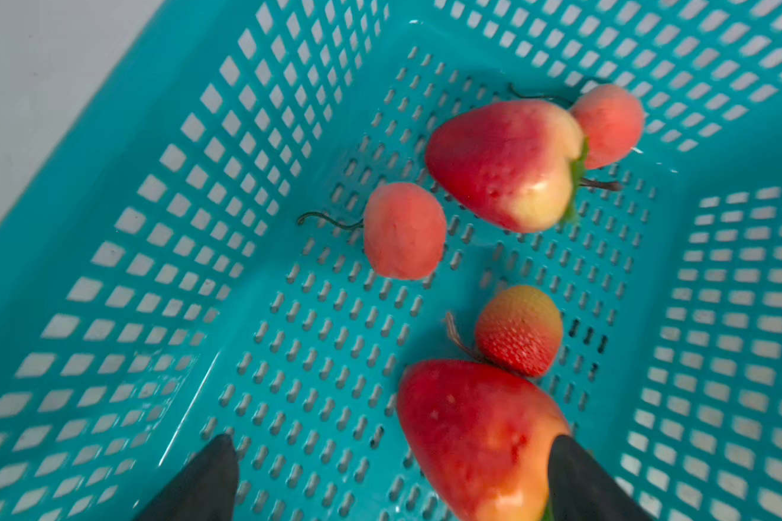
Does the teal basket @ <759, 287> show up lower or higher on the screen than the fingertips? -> Higher.
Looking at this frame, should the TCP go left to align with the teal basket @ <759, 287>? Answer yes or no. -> No.
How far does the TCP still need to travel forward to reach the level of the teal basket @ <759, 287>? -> 83 millimeters.
